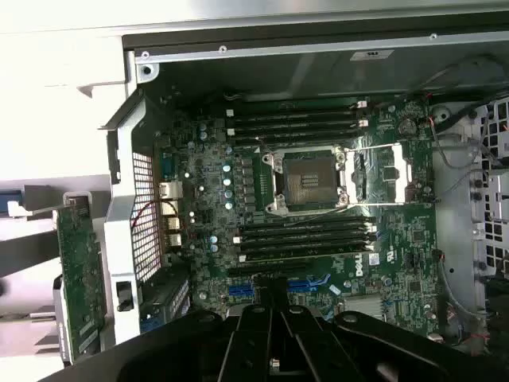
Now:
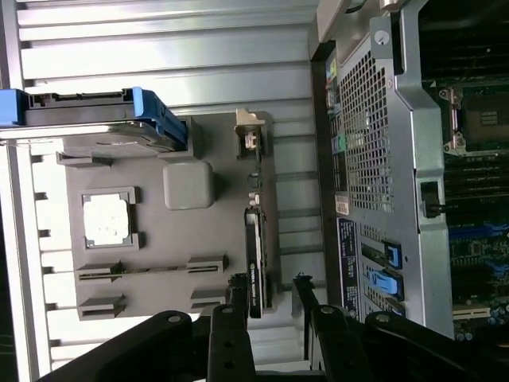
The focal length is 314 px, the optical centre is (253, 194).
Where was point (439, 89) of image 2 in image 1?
[263, 154]
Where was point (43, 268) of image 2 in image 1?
out of view
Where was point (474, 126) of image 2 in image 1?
[295, 188]
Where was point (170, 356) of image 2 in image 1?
on the gripper
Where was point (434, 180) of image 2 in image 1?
[128, 279]
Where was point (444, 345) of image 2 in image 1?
on the gripper
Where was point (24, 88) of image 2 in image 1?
out of view
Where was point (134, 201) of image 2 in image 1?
out of view
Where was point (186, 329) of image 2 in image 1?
on the gripper
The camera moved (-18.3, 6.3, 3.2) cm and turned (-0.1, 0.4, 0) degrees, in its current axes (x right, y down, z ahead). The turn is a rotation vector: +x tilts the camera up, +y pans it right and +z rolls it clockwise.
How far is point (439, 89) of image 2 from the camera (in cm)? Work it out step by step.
Same point in image 1: (263, 154)
Lens distortion: small
With the camera's turn undone = (263, 154) rotated by (0.1, -0.4, 0) degrees = (261, 153)
Disparity in x = 261 - 439 = -178 px
Pixels from centre = 261 - 253 = 8 px
Depth = (focal length * move right - pixels from centre * move ahead) / disparity = (314 * (-18.3) - 8 * 3.2) / (-178) = (-5746.2 - 25.6) / (-178) = -5771.8 / (-178) = 32.4 cm
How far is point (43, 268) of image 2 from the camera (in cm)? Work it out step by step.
Same point in image 1: out of view, so can't triangulate
Depth: about 33.7 cm
